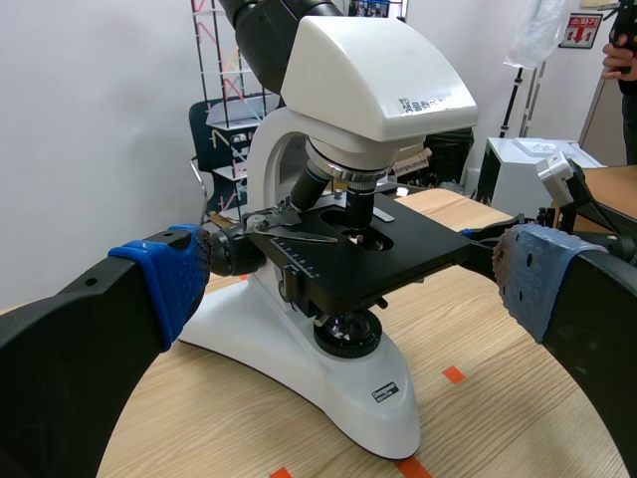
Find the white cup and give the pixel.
I can't spot any white cup.

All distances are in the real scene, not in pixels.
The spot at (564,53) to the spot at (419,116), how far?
Around 3000 millimeters.

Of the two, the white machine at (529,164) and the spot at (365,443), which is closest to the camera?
Pretty sure it's the spot at (365,443).

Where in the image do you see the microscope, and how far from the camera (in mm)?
(337,378), 341 millimeters

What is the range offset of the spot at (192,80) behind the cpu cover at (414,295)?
I can't tell, because I don't see any cpu cover.

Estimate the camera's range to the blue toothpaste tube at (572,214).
I don't see a blue toothpaste tube.

